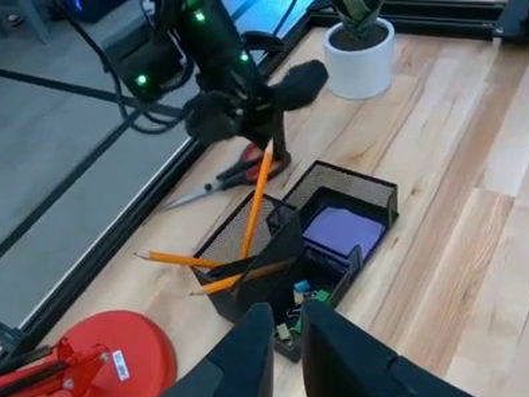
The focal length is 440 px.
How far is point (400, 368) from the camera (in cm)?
7.0
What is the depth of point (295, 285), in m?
0.458
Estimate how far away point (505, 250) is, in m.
0.440
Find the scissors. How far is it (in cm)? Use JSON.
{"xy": [241, 174], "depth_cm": 58.7}
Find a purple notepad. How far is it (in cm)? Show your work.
Position in the image: (343, 230)
Edge pixels: (312, 219), (375, 244)
Size in the image = √((375 − 312)² + (244 − 219)²) = 68 px
Actual size ≈ 7.8 cm
Depth = focal length × actual size ÷ size in the image = 440 × 7.8 ÷ 68 = 50.5 cm
